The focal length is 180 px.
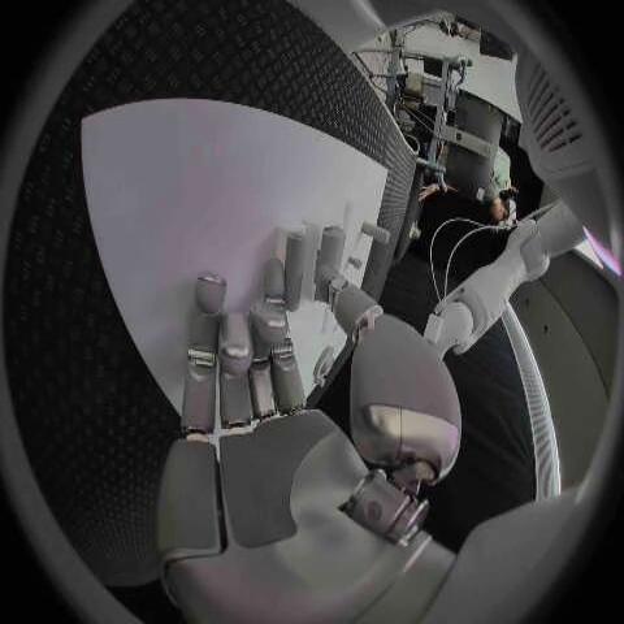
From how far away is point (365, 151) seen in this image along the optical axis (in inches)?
7.68

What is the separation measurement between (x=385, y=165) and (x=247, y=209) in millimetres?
299

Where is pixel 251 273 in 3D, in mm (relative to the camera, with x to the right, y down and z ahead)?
(-42, -23, 128)

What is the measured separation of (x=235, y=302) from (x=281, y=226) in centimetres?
6.0

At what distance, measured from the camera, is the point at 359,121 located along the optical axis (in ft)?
0.524

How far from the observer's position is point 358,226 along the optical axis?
249 mm

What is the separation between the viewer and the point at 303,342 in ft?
0.823

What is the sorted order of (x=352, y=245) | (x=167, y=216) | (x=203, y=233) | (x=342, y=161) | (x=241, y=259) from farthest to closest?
(x=352, y=245) > (x=342, y=161) > (x=241, y=259) > (x=203, y=233) > (x=167, y=216)

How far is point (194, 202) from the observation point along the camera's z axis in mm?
75

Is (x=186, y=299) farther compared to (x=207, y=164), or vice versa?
(x=186, y=299)

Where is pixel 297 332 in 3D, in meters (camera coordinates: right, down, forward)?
(-0.012, 0.021, 0.221)

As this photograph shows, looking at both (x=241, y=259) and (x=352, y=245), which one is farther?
(x=352, y=245)

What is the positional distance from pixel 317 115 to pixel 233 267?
0.126 m

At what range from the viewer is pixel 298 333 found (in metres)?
0.225

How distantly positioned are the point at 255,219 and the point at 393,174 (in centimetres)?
36.6

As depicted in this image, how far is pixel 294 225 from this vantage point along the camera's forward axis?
0.144 meters

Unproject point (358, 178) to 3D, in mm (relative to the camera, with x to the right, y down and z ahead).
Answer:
(67, -139, 198)

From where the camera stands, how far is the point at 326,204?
0.168 m

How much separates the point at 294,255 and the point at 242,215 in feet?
0.155

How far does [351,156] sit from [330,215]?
0.065 m

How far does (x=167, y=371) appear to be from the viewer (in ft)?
0.305

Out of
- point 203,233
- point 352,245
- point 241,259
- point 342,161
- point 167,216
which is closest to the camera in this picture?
point 167,216
